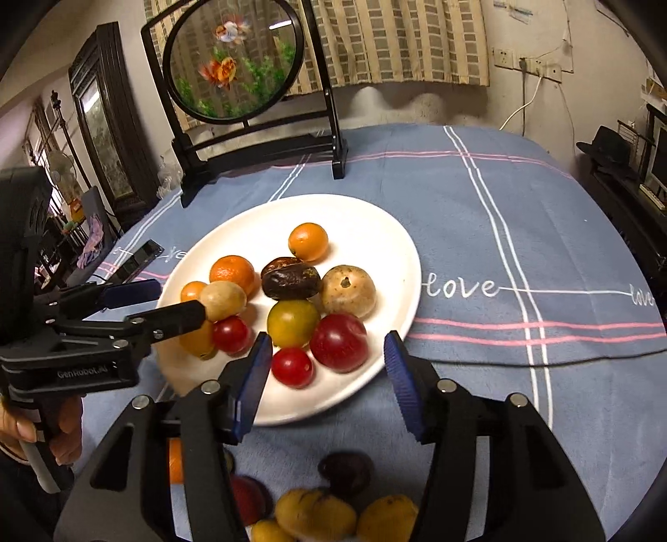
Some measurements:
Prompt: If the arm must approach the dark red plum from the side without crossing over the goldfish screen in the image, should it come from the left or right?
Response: right

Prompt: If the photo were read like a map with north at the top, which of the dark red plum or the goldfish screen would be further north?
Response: the goldfish screen

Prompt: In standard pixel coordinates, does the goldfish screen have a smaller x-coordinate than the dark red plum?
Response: yes

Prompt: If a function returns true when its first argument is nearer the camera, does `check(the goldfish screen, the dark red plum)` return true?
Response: no

